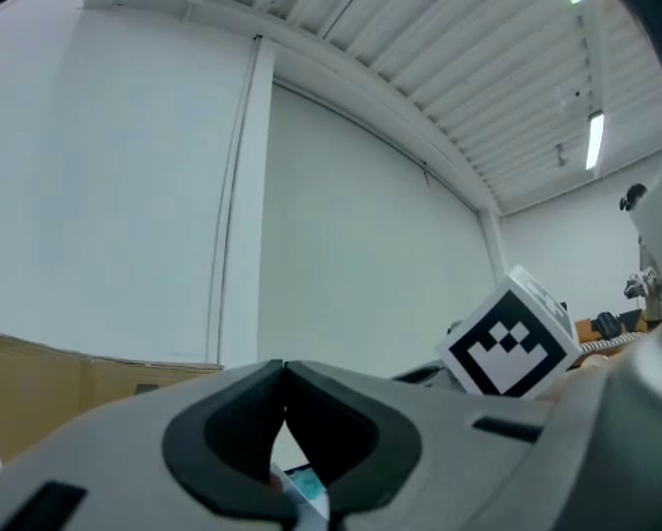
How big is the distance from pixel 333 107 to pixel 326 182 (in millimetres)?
813

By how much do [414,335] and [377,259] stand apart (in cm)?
55.3

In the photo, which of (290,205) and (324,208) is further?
(324,208)

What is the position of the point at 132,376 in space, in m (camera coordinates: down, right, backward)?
(0.250, -0.412, -0.299)

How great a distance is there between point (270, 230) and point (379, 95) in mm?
1603

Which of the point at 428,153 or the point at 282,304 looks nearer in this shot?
the point at 282,304

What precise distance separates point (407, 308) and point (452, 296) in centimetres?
77.3

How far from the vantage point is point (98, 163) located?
1.094 ft

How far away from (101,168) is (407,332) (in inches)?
63.11

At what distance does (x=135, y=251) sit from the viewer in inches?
15.08

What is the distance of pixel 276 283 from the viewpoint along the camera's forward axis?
2.664 ft

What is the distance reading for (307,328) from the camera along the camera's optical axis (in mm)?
852

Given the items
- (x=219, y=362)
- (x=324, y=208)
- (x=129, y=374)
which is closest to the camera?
(x=129, y=374)

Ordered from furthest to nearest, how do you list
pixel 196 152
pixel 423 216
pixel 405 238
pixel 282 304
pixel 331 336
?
1. pixel 423 216
2. pixel 405 238
3. pixel 331 336
4. pixel 282 304
5. pixel 196 152

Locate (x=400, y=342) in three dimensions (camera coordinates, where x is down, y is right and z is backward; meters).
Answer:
(0.447, 0.419, -1.216)

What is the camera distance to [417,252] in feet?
5.157

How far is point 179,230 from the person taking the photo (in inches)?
18.44

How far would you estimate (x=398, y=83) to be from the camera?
1.606 m

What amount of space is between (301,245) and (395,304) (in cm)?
68.3

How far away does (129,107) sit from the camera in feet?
1.314

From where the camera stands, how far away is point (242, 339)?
1.592ft

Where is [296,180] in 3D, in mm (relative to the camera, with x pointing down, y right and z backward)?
(-435, -167, -1014)
